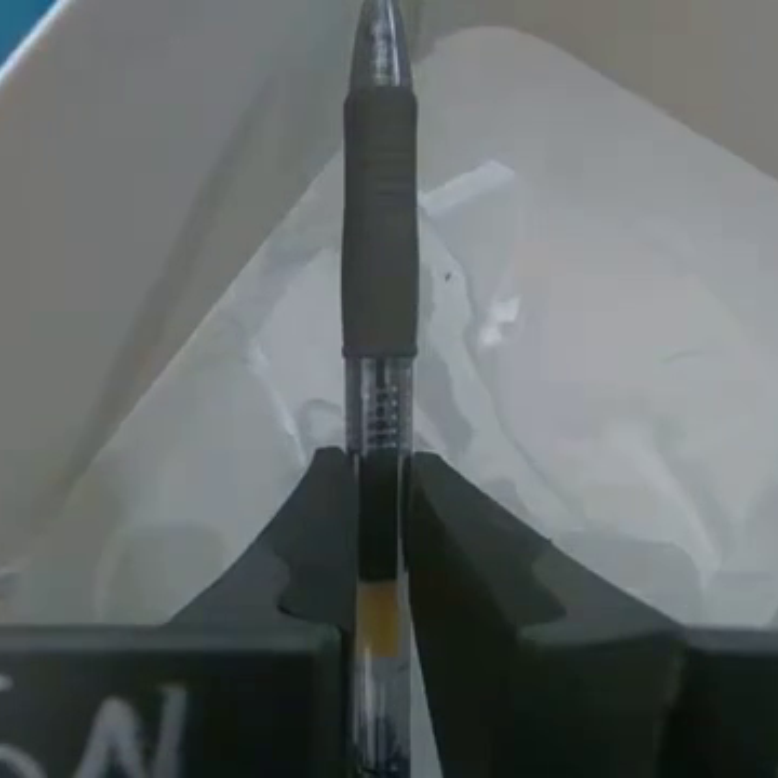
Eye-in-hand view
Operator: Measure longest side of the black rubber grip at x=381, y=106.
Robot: 3.5 cm
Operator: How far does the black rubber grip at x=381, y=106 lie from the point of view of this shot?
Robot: 9.2 cm
